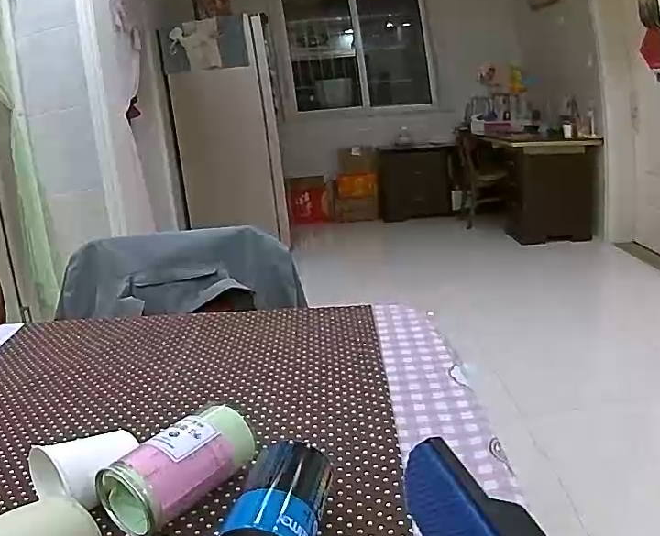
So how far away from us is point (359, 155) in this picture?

About 5.10 m.

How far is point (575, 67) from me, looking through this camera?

About 3.94 m.

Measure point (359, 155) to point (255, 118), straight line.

About 1.43 m.

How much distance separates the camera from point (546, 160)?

About 3.81 m.

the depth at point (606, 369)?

About 2.14 m.

